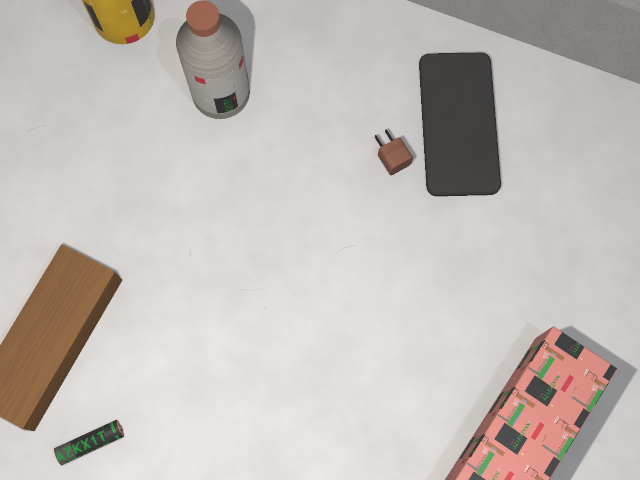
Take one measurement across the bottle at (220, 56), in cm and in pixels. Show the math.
True size ≈ 6.0 cm
Edges: (182, 67), (243, 51)
Size in the image = √((243 - 182)² + (67 - 51)²) = 63 px
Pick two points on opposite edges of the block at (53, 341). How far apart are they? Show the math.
True size ≈ 6.8 cm
Edges: (16, 320), (77, 355)
Size in the image = √((77 - 16)² + (355 - 320)²) = 70 px
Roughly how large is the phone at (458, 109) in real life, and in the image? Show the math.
True size ≈ 16.0 cm
Edges: (455, 53), (464, 195)
Size in the image = √((464 - 455)² + (195 - 53)²) = 142 px
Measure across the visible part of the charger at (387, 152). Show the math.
True size ≈ 2.9 cm
Edges: (379, 158), (403, 143)
Size in the image = √((403 - 379)² + (158 - 143)²) = 28 px
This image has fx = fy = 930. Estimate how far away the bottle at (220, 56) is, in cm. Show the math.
Depth = focal length · true size / size in the image = 930 · 6.0 / 63 = 88.6 cm
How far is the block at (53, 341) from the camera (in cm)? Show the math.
Depth = focal length · true size / size in the image = 930 · 6.8 / 70 = 90.3 cm
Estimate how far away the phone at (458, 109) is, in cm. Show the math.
Depth = focal length · true size / size in the image = 930 · 16.0 / 142 = 104.8 cm
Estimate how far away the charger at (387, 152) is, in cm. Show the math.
Depth = focal length · true size / size in the image = 930 · 2.9 / 28 = 96.3 cm
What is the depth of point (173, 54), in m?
1.02
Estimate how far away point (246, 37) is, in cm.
102.5
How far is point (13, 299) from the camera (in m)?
0.95
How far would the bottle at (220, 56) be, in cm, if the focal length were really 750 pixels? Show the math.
Depth = focal length · true size / size in the image = 750 · 6.0 / 63 = 71.4 cm
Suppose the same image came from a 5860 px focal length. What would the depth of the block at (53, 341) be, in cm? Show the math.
Depth = focal length · true size / size in the image = 5860 · 6.8 / 70 = 569.3 cm
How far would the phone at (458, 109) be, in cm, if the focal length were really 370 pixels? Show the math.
Depth = focal length · true size / size in the image = 370 · 16.0 / 142 = 41.7 cm
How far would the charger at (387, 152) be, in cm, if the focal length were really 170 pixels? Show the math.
Depth = focal length · true size / size in the image = 170 · 2.9 / 28 = 17.6 cm
